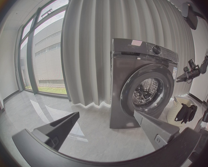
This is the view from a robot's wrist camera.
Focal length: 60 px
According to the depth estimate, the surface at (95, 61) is 69.7 centimeters from the camera.
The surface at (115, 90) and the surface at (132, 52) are 26.6 centimeters apart.
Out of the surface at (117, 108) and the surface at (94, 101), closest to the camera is the surface at (117, 108).
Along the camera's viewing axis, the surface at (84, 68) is 75.6 centimeters out.
